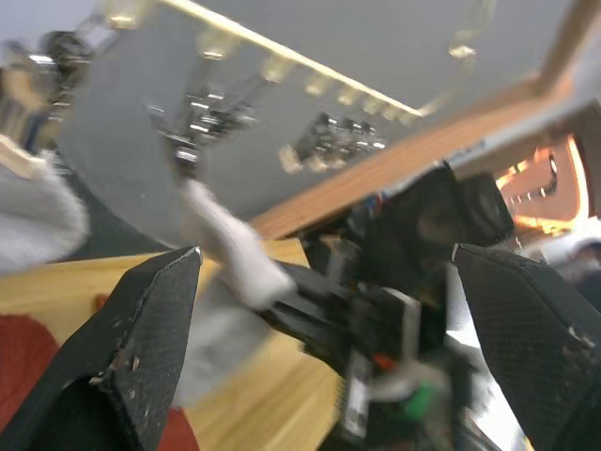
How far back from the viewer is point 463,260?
104 mm

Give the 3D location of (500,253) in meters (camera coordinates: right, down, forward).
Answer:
(0.048, 0.007, 0.088)

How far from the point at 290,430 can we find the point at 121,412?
1.468ft

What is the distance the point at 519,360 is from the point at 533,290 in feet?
0.050

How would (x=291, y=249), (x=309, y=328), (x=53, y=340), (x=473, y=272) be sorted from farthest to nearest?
(x=291, y=249) > (x=53, y=340) > (x=309, y=328) > (x=473, y=272)

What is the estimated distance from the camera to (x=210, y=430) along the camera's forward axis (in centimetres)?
34.9

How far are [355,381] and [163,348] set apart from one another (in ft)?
0.356

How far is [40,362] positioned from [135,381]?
0.254m

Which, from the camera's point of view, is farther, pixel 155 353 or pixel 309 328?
pixel 309 328

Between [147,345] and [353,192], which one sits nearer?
[147,345]

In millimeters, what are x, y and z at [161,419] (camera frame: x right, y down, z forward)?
(-27, 38, 71)

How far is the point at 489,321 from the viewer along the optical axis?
0.285 ft

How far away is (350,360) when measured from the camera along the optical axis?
164mm

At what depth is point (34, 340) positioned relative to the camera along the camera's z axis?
0.826 feet

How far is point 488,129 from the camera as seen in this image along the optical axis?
0.474m

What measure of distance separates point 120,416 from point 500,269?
0.267ft

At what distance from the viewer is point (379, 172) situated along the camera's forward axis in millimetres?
528

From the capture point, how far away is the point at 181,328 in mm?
88

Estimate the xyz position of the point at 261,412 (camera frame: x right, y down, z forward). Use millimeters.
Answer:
(-44, 217, 416)

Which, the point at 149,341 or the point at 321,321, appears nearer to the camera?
the point at 149,341

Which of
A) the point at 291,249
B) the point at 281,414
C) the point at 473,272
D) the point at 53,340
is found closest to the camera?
the point at 473,272

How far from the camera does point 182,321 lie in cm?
8.9
